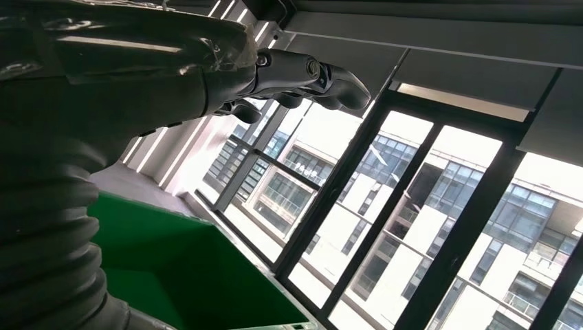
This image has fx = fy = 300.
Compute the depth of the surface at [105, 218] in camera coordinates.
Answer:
about 0.443 meters
